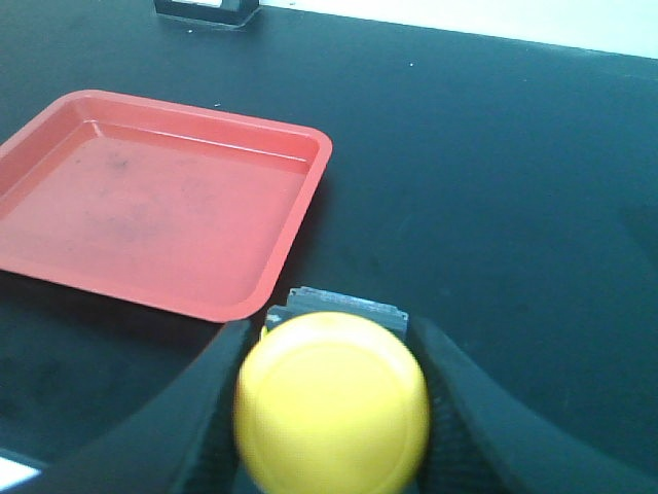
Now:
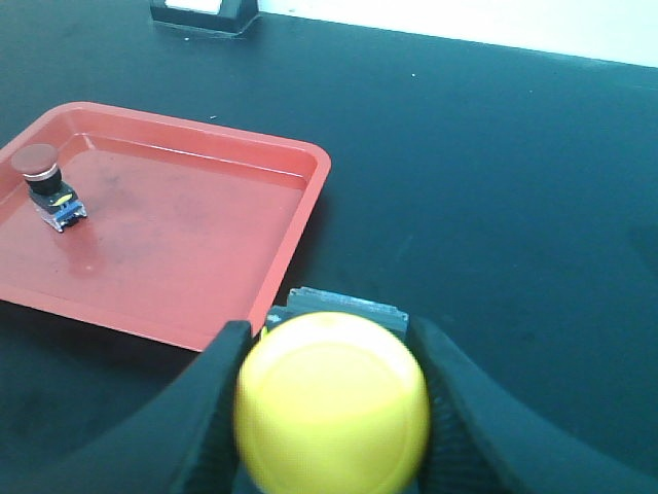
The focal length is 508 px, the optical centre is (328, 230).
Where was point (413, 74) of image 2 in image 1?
[411, 63]
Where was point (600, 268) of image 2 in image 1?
[591, 245]
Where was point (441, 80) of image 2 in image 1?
[438, 70]
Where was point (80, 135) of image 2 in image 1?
[89, 122]
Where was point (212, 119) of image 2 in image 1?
[216, 107]
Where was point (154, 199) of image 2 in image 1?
[163, 182]
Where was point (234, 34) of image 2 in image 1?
[236, 26]
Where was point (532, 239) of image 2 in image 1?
[525, 218]
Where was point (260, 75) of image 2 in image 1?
[262, 65]
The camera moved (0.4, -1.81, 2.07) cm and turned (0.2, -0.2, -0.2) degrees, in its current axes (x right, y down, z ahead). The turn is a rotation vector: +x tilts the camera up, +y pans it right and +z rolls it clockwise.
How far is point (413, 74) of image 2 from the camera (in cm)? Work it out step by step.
Match in image 1: (411, 63)
Lens distortion: small
Corrected for the turn = (411, 63) rotated by (-0.2, 0.2, 0.2) degrees = (413, 65)
Parallax in y = 65 − 74 = -9 px, too small to triangulate
Estimated depth ≈ 71.3 cm
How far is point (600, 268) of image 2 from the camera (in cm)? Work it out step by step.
Match in image 1: (591, 245)
Lens distortion: small
Corrected for the turn = (591, 245) rotated by (-0.2, 0.2, 0.2) degrees = (593, 248)
Parallax in y = 248 − 268 = -20 px
Pixels from centre = 248 − 230 = 18 px
Depth = (focal length × move down − pixels from centre × move ahead) / parallax = (508 × (-1.81) − 18 × 2.07) / (-20) = (-919.48 − 37.26) / (-20) = -956.74 / (-20) = 47.8 cm
